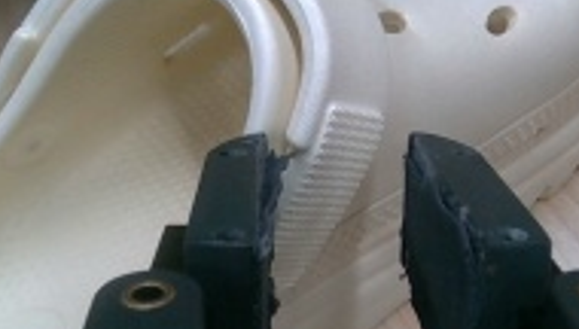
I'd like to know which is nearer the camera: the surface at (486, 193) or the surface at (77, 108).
the surface at (486, 193)
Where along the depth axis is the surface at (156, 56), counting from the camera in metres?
about 0.160 meters
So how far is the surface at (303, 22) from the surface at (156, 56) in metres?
about 0.071 meters
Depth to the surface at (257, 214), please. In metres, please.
about 0.079 meters
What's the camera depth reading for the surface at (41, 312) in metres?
about 0.172 meters
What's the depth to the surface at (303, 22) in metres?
about 0.098 meters
